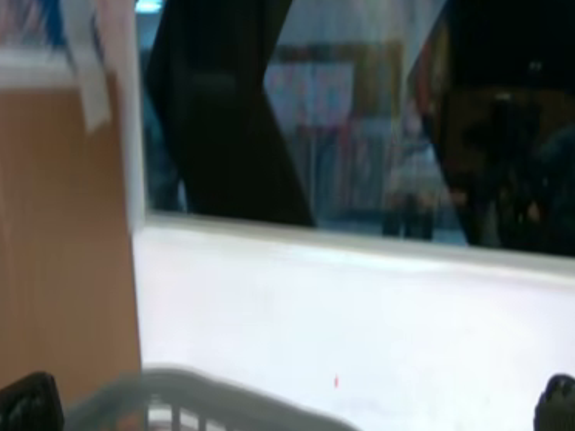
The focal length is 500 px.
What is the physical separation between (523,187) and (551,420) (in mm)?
582

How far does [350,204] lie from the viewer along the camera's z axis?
69.7cm

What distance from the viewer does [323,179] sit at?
0.704m

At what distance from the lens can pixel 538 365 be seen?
2.003ft

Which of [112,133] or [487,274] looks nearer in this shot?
[487,274]

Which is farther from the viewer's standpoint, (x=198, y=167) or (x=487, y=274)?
(x=198, y=167)

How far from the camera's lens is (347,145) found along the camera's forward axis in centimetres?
68.2

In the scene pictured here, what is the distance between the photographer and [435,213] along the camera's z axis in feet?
2.160

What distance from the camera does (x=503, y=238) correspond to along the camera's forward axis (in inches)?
24.93

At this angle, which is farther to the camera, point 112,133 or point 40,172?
point 112,133

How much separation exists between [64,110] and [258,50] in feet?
0.881

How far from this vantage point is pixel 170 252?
0.792 metres

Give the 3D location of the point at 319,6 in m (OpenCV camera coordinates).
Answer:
(0.041, -0.271, 0.656)

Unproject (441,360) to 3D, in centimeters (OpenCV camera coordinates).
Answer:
(20.4, 19.3, 65.8)

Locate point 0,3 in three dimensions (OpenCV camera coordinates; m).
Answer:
(-0.314, -0.232, 0.553)

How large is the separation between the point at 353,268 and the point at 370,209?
0.084 meters

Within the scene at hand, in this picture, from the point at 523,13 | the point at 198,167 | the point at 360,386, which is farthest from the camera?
the point at 198,167

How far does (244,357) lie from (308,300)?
0.150 metres

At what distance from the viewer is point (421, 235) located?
26.39 inches

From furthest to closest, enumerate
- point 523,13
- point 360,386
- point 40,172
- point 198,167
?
1. point 198,167
2. point 360,386
3. point 40,172
4. point 523,13

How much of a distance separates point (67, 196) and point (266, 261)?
0.284 m

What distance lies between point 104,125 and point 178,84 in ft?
0.414

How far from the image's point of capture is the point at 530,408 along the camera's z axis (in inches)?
24.47
